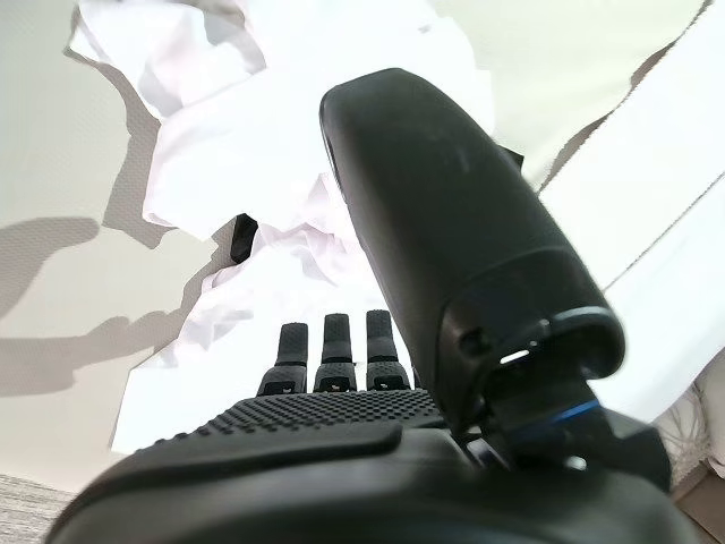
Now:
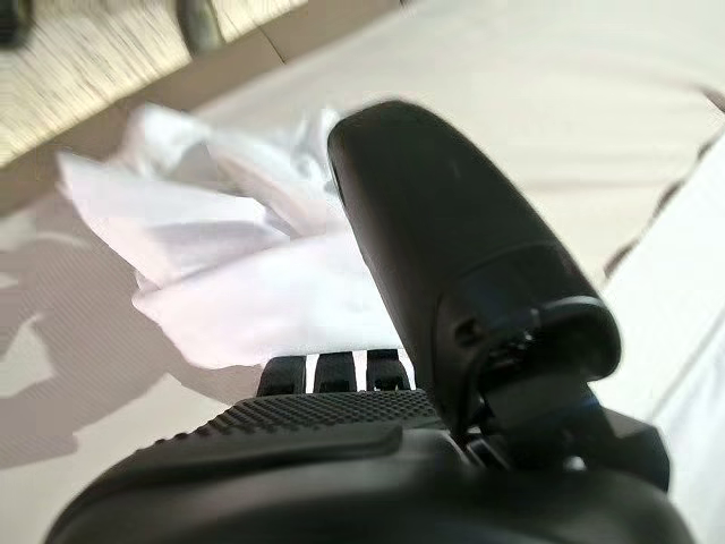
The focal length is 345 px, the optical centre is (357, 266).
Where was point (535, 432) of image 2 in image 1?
on the gripper
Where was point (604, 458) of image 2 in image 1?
on the gripper
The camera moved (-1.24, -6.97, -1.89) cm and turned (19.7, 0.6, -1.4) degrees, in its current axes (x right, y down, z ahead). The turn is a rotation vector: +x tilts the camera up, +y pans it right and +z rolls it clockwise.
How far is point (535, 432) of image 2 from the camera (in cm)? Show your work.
Same point in image 1: it moves with the camera, so can't triangulate
Depth by eye: about 4.7 cm
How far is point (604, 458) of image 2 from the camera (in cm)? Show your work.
Same point in image 1: it moves with the camera, so can't triangulate
Depth by eye: about 4.6 cm
